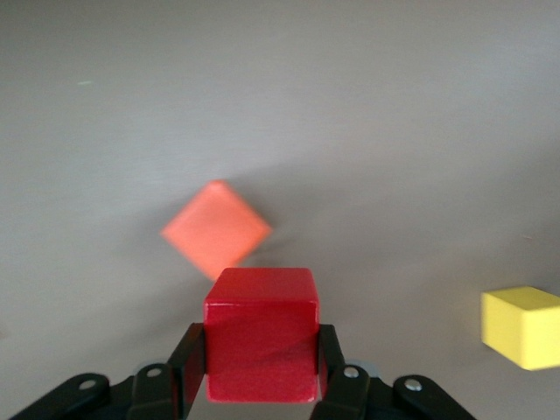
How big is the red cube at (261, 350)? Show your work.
True span ~ 6.5 cm
Opposite edges: (261, 268), (261, 401)
Span in pixels = 401 - 268 = 133 px
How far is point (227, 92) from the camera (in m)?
0.261
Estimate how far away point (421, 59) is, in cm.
27.9
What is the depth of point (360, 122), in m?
0.278
